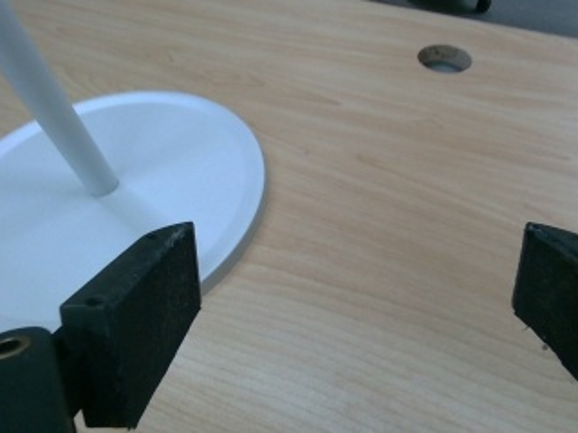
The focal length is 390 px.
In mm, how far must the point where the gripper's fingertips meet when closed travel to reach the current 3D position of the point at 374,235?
127

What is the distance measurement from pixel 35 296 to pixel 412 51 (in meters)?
0.348

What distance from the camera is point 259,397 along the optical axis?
0.183m

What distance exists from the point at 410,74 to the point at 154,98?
0.706 ft

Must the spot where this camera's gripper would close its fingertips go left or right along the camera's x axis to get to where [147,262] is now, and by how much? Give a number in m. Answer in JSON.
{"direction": "left", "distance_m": 0.046}

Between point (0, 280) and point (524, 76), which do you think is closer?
point (0, 280)

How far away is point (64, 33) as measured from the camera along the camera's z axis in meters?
0.422

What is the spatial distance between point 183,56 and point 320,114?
159 millimetres

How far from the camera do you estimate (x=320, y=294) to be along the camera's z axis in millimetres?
212

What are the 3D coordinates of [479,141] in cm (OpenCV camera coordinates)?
(14.0, -5.5, 27.6)

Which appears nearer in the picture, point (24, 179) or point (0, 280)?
point (0, 280)

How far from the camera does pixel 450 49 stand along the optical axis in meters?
0.355

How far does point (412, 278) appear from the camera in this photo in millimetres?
213

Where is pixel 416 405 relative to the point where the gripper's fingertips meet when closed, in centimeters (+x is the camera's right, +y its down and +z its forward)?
(4.0, 7.8, 6.3)

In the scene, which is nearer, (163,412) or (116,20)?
(163,412)

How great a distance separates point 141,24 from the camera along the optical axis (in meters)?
0.424

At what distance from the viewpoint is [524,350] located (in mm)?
183

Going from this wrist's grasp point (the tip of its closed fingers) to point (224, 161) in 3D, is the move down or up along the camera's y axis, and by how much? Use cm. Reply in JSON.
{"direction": "up", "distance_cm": 4.6}

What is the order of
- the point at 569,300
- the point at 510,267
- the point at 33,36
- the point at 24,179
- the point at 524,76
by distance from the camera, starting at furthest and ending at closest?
1. the point at 33,36
2. the point at 524,76
3. the point at 24,179
4. the point at 510,267
5. the point at 569,300

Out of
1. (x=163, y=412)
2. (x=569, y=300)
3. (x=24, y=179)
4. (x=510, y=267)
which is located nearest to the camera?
(x=569, y=300)

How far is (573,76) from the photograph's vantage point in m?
0.317

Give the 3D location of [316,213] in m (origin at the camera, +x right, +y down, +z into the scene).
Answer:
(0.018, -0.002, 0.247)

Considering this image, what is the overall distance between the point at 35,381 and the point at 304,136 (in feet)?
0.846

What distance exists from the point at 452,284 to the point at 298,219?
0.098 m

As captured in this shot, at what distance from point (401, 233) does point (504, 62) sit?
222mm

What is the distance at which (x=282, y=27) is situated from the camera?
0.400 meters

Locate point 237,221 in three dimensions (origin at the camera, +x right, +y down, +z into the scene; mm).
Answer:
(-30, 3, 237)
